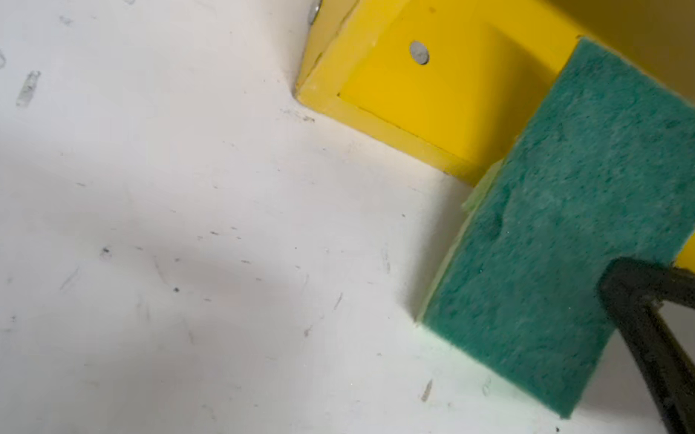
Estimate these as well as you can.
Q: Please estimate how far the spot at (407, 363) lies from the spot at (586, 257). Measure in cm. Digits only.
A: 7.7
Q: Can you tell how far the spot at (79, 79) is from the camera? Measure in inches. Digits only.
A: 6.3
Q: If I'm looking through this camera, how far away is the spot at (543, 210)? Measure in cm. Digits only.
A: 18.5
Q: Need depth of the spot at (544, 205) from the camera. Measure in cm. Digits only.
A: 18.5
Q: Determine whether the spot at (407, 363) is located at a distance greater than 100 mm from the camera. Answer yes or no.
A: yes
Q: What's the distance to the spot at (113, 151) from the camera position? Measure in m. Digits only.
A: 0.157
